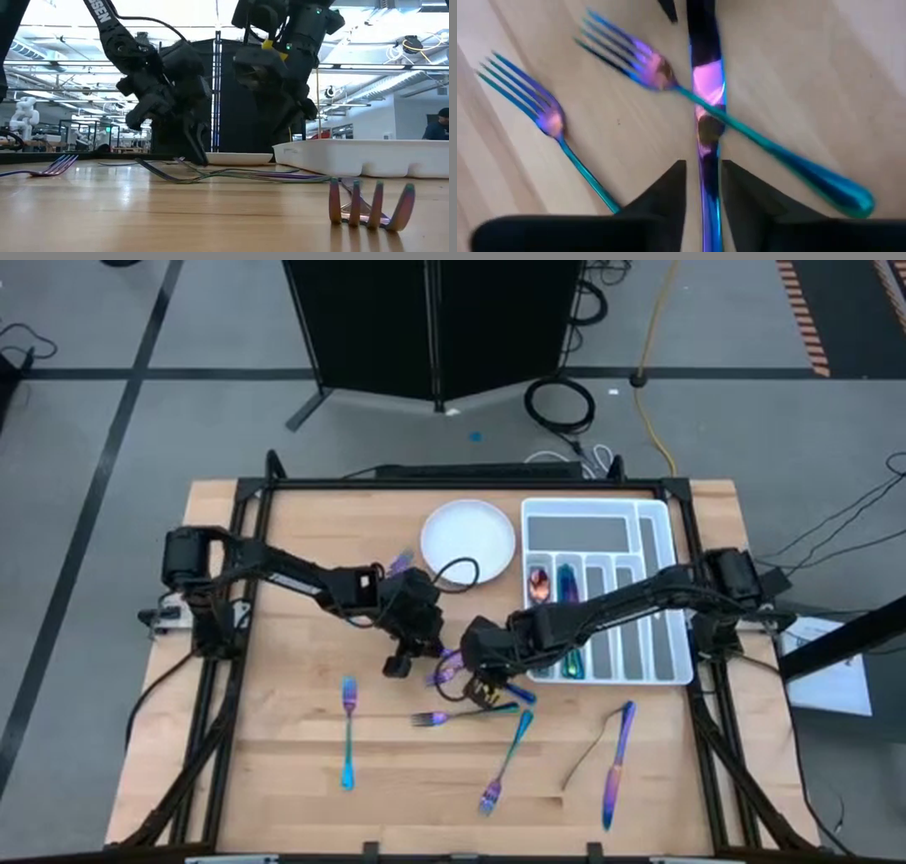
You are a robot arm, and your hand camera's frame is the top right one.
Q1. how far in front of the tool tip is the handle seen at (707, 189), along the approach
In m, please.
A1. 0.024 metres

